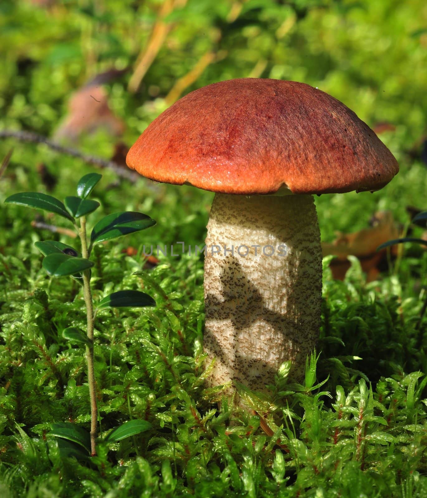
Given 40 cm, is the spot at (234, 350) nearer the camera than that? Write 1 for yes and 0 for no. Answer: 1
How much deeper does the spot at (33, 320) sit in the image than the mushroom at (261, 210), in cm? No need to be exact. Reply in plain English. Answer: I'd say 4 cm.
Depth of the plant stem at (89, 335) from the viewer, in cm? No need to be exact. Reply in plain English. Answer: Depth: 19 cm.
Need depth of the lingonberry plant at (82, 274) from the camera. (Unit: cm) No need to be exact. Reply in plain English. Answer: Roughly 20 cm from the viewpoint.
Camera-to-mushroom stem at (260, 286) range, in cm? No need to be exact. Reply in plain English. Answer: I'd estimate 22 cm.
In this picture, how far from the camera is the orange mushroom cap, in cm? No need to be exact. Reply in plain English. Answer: Approximately 20 cm.
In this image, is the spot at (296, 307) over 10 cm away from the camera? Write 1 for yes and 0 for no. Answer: 1
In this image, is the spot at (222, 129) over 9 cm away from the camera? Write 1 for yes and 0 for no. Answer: 1
